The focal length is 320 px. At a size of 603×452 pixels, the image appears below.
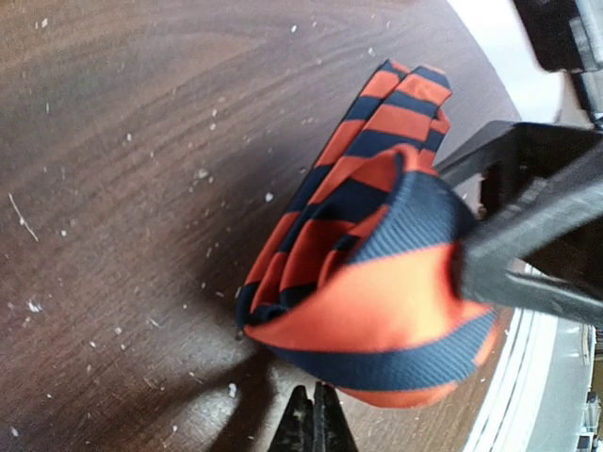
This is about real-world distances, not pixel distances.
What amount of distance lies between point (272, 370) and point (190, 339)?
3.2 centimetres

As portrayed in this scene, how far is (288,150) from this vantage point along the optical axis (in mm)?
133

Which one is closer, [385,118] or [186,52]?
[186,52]

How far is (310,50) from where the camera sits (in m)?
0.158

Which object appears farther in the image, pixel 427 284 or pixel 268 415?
pixel 268 415

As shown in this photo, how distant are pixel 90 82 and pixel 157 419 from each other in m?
0.118

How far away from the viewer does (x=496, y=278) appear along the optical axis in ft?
0.236

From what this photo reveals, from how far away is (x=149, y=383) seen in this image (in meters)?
0.081

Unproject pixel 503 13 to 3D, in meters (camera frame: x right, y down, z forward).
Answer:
(0.334, -0.384, 0.385)

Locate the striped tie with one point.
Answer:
(378, 282)

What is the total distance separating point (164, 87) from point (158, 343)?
0.306 feet

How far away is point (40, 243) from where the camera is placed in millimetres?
71

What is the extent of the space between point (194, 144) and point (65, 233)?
0.055 metres

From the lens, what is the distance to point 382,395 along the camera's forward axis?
0.076 m

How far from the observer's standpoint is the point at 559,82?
1.321ft

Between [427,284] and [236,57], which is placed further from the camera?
[236,57]

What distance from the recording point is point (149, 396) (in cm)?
8.0

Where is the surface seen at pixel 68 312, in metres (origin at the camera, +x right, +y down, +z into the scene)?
(-0.071, 0.023, 0.072)
